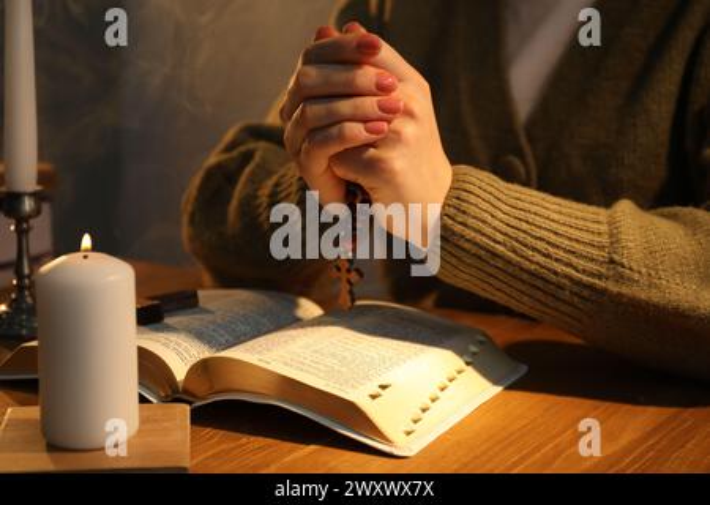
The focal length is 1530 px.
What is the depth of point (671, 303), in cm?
126.6
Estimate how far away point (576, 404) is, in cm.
124.9
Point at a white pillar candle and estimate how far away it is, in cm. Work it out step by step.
Position in the image: (87, 349)
Opposite edges: (85, 448), (87, 235)
Apparent span = √((87 − 85)² + (448 − 235)²) = 213 px
True span ≈ 15.0 cm
Distance = focal length × true span ÷ apparent span = 1530 × 15.0 ÷ 213 = 107.7 cm
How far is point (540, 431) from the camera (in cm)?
118.7
